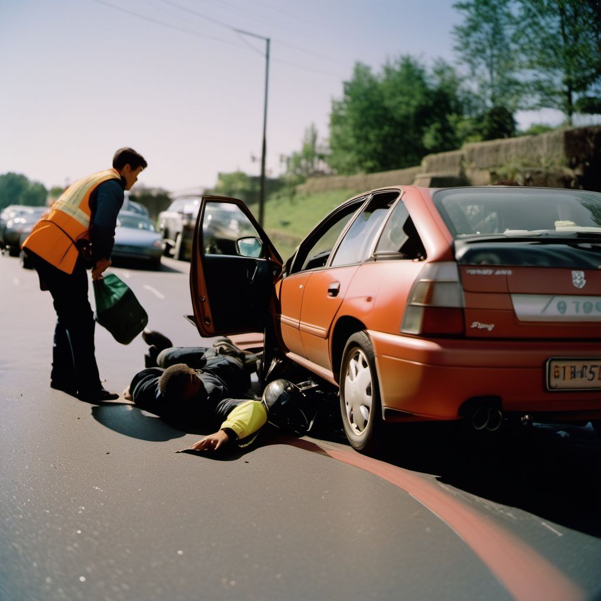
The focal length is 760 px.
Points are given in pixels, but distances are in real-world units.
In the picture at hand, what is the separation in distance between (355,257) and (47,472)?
2247 millimetres

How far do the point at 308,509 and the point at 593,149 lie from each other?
47.4 feet

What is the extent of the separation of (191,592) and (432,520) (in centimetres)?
127

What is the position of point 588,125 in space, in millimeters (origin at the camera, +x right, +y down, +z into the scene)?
(6274, -3798, 16469)

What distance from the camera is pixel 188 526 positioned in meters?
3.30

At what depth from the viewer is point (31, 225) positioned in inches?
909

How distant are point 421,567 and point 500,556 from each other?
0.36 m

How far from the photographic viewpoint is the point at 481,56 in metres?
35.8

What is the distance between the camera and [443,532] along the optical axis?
3.31 meters

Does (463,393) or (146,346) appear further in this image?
(146,346)

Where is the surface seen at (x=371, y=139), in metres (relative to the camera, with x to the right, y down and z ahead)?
(3.83, -8.66, 40.69)

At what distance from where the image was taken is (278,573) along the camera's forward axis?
284 cm

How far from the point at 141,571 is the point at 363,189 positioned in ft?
108

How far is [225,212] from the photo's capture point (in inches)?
878

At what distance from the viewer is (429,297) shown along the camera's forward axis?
12.4 ft

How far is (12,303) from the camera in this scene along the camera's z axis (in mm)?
11898

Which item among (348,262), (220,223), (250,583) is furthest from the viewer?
(220,223)

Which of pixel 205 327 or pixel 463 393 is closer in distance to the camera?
pixel 463 393

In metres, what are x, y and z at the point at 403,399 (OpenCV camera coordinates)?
(0.53, 0.51, 3.88)

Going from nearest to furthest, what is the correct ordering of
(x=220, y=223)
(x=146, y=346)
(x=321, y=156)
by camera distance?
(x=146, y=346)
(x=220, y=223)
(x=321, y=156)

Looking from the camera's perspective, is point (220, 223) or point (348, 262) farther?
point (220, 223)

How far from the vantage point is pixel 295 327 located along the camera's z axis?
223 inches

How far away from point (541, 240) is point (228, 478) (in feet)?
6.76
